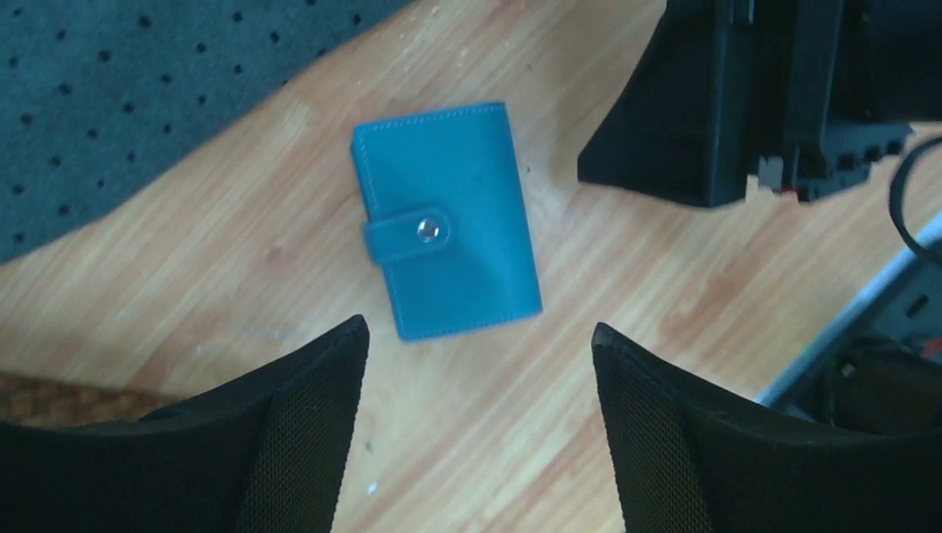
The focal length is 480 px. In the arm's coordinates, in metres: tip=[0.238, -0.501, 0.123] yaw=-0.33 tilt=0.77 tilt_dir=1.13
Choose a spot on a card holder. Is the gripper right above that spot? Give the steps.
Card holder: at (446, 228)
Spot straight below the gripper: (461, 290)
Error right in the picture ≈ -0.008 m
Error up in the picture ≈ 0.030 m
Picture right, in the arm's axes = (cos(yaw), sin(yaw)) = (cos(-0.33), sin(-0.33)) = (0.946, -0.324)
Picture up, in the arm's axes = (-sin(yaw), cos(yaw)) = (0.324, 0.946)
Move = error right × picture right + error up × picture up = -0.008 × (0.946, -0.324) + 0.030 × (0.324, 0.946) = (0.002, 0.031) m
New position = tip + move = (0.238, -0.501) + (0.002, 0.031) = (0.240, -0.470) m
Length of the move = √(0.002² + 0.031²) = 0.031 m
Lined up (within 0.02 m)? 0.031 ≥ 0.02, so no
